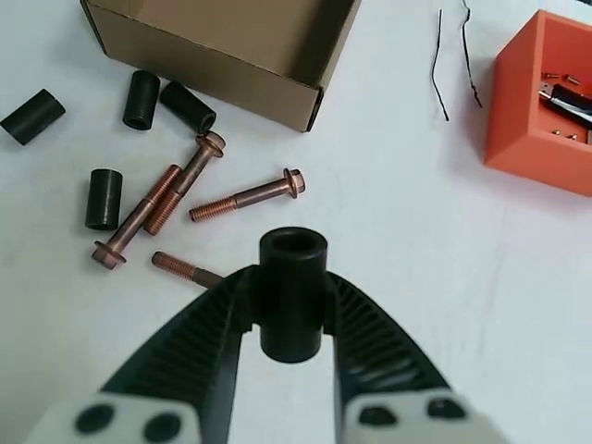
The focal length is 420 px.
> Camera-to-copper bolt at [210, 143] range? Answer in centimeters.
26.2 cm.
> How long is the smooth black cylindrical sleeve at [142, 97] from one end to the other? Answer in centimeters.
3.8 cm.
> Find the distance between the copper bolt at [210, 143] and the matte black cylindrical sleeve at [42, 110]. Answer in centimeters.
10.2 cm.
